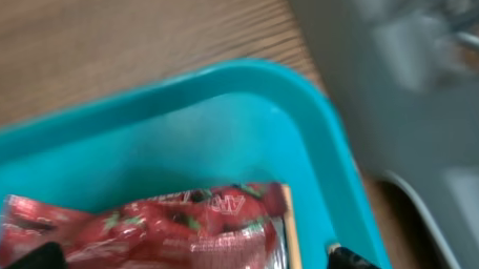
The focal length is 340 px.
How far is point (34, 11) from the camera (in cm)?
17.6
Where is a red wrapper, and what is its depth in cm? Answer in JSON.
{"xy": [192, 241], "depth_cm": 14.8}
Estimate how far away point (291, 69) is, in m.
0.168
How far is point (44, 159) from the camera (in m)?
0.168
